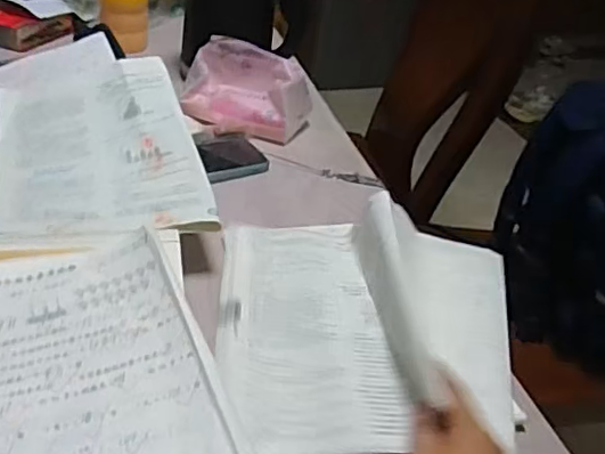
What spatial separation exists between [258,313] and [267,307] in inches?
0.41

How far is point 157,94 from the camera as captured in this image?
715 mm

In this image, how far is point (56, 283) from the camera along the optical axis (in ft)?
1.536

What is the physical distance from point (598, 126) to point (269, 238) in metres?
0.510

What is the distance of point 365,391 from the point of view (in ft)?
1.544

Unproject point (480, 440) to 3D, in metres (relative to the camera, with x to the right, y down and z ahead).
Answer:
(0.102, 0.127, 0.399)

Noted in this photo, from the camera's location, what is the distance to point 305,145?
2.712ft

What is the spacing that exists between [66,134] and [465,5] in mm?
807

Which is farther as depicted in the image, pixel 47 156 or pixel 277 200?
pixel 277 200

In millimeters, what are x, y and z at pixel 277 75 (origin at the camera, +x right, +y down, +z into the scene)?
(-37, -193, 818)

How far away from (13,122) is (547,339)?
840 mm

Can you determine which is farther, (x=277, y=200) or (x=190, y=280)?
(x=277, y=200)

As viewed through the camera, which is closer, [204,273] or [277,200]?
[204,273]

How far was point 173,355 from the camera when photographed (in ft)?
1.416

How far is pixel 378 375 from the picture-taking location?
0.486m

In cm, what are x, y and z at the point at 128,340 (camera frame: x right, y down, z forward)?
(-12.5, 8.0, 43.9)

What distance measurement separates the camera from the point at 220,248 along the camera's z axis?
24.97 inches

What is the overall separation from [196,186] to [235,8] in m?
0.365

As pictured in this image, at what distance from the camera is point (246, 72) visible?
2.740 feet

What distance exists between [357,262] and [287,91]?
292 millimetres

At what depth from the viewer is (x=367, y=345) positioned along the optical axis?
517 millimetres
